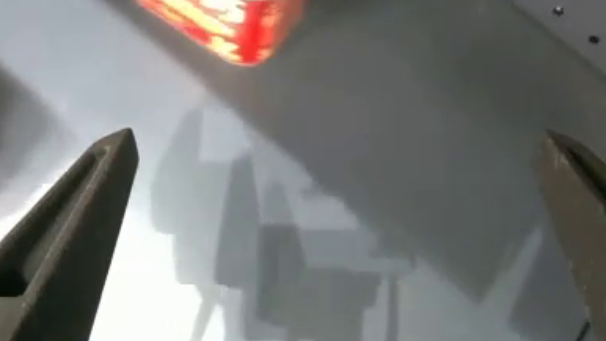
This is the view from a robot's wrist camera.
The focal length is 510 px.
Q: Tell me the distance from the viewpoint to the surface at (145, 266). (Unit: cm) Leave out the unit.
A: 22.8
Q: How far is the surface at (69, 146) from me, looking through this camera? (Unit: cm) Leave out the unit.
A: 24.4
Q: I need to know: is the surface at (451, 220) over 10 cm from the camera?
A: Yes.
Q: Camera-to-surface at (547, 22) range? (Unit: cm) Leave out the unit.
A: 26.6
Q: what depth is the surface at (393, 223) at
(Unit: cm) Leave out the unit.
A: 24.2
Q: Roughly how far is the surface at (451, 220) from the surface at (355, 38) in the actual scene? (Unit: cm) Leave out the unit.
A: 10.1
